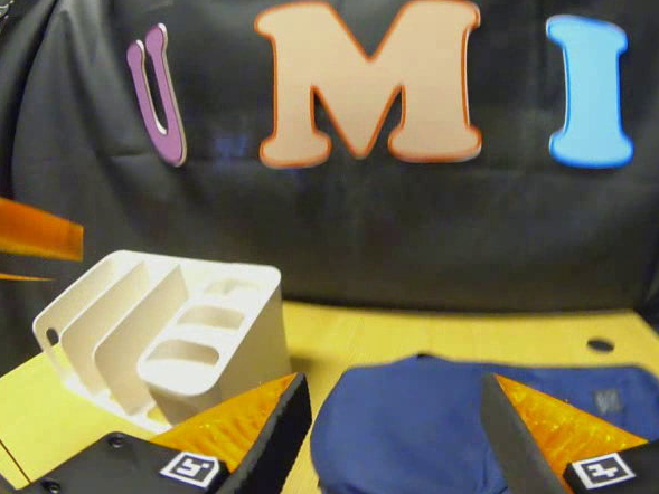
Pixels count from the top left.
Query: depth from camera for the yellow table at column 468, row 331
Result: Somewhere near 619 mm.
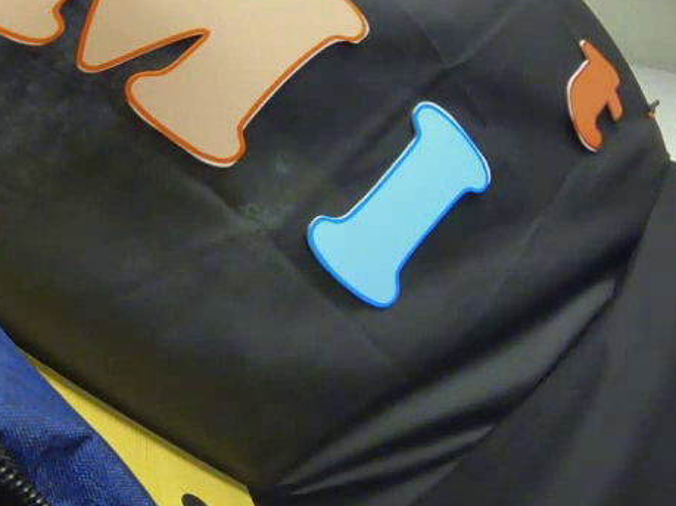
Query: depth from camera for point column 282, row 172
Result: Somewhere near 550 mm.
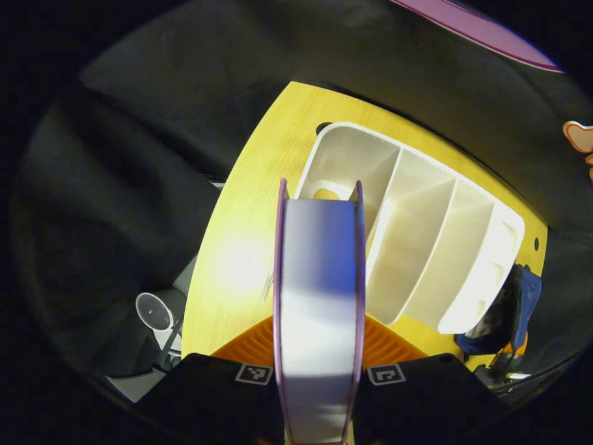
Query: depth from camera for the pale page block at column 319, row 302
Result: Somewhere near 84 mm.
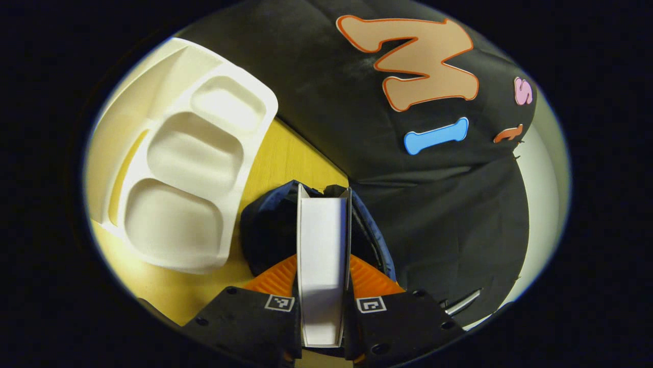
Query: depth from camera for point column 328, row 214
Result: Somewhere near 109 mm.
